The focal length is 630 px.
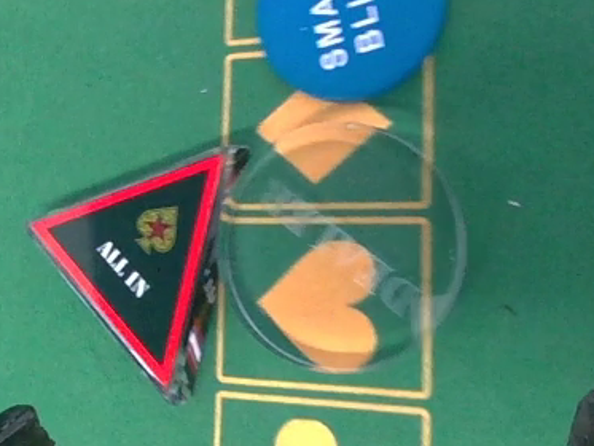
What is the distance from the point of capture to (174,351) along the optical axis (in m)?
0.16

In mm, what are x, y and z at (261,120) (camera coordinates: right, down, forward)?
(-9, -27, 167)

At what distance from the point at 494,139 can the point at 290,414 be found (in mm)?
85

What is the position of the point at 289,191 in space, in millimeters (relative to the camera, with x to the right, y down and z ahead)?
(-2, -8, 163)

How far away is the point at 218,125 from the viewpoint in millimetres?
171

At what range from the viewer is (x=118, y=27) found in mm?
184

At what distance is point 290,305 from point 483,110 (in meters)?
0.07

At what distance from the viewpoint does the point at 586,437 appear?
89 millimetres

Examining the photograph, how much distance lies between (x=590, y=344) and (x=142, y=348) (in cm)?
10.9

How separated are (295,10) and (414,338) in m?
0.09

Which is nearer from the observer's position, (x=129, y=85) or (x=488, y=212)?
(x=488, y=212)

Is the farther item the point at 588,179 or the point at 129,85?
the point at 129,85

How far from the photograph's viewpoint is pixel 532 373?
14.1 centimetres

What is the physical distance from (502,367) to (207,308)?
7.5 cm

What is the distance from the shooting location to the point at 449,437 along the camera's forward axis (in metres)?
0.15

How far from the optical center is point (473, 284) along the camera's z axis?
0.15 m

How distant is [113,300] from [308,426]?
6.0cm

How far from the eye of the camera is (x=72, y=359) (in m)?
0.18

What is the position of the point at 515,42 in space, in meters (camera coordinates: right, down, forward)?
(0.052, -0.043, 0.148)

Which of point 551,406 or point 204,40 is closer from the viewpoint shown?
point 551,406

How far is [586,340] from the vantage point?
138 millimetres
